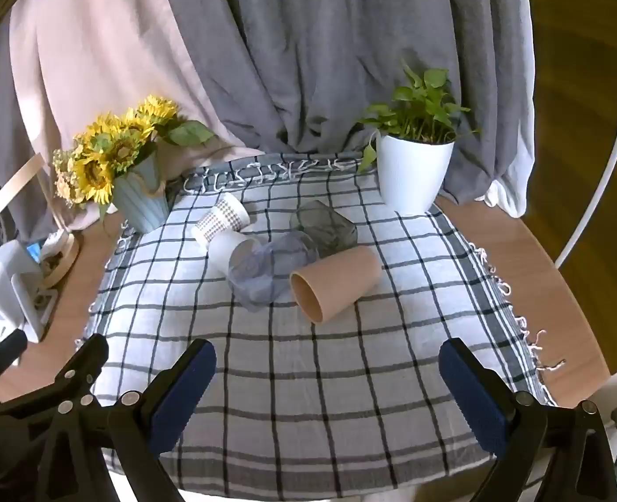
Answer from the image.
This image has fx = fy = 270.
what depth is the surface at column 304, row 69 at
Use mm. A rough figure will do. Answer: 465 mm.
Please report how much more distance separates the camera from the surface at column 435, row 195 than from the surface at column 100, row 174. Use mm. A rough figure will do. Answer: 135 mm.
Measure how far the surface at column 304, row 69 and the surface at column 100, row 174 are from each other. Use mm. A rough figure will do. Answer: 428 mm.
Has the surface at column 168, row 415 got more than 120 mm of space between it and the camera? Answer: No.
